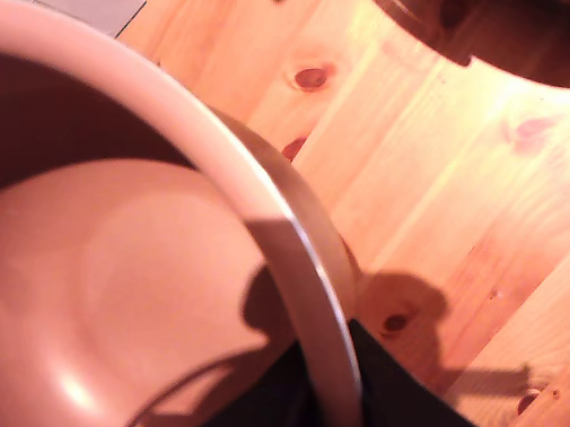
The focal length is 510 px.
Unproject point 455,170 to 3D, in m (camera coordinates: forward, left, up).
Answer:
(0.286, -0.097, 0.025)

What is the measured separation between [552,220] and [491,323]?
6.7 cm

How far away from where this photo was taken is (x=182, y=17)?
34.1cm

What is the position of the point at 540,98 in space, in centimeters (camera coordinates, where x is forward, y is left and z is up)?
(26.7, -13.6, 6.1)

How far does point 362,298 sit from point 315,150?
96 millimetres

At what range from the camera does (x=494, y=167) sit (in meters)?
0.278

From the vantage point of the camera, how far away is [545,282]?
0.896ft

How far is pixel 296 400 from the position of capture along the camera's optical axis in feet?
0.297

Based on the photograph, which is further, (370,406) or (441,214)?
(441,214)

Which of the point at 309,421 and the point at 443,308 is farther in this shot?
the point at 443,308

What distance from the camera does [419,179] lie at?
29.4cm

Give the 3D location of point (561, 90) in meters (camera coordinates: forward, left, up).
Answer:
(0.264, -0.146, 0.065)

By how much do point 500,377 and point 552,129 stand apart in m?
0.141

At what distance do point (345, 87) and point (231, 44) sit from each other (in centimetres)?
8.1

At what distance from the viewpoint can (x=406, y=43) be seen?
0.951 feet

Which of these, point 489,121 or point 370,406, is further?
point 489,121

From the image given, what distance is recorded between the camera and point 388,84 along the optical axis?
295 mm

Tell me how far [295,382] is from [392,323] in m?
0.222

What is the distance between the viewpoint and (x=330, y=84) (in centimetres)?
30.8

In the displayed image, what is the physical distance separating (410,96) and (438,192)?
0.058m

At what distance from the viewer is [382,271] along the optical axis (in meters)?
0.307
